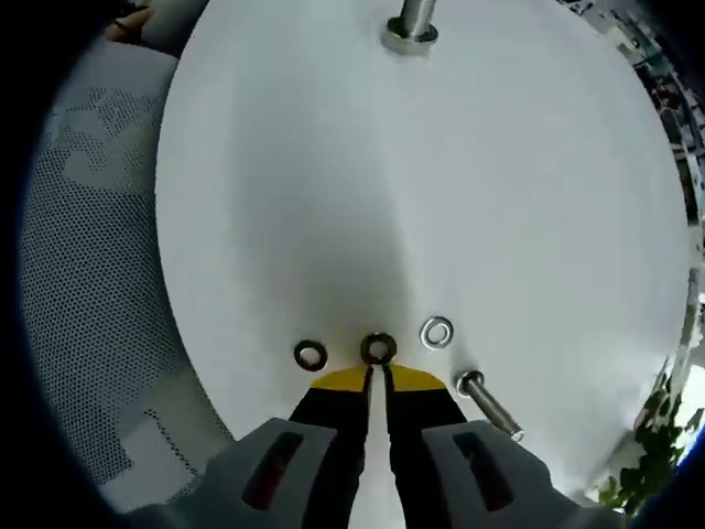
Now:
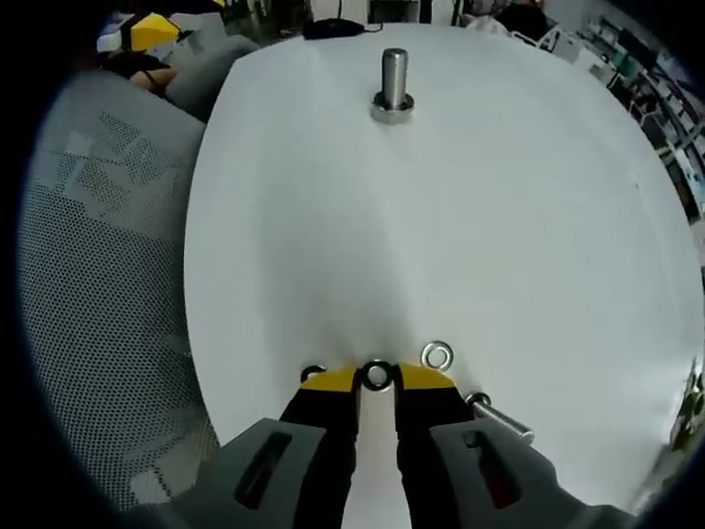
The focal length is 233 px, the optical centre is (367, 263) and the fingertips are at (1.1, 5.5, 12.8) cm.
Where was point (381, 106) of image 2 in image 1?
[397, 33]
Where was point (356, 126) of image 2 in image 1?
[364, 55]
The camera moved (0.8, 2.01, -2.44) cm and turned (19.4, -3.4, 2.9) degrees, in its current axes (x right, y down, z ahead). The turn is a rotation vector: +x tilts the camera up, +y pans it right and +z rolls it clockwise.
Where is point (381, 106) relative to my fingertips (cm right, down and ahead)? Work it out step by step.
Same point in image 1: (397, 33)
Lens distortion: too large to triangulate
Estimated depth ≈ 16.3 cm
Right of the camera ≈ 1.1 cm
Down from the camera ≈ -13.1 cm
Offset = (right, down, depth) − fingertips = (1.1, -13.1, 16.3) − (1.1, 5.5, 12.8) = (0.0, -18.6, 3.5) cm
Between the fingers? no
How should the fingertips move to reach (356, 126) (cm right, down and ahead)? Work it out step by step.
Same point in image 1: (364, 55)
Lens distortion: too large to triangulate
Estimated depth ≈ 17.8 cm
Right of the camera ≈ -1.0 cm
Down from the camera ≈ -11.9 cm
Offset = (right, down, depth) − fingertips = (-1.0, -11.9, 17.8) − (1.1, 5.5, 12.8) = (-2.1, -17.4, 5.0) cm
Between the fingers? no
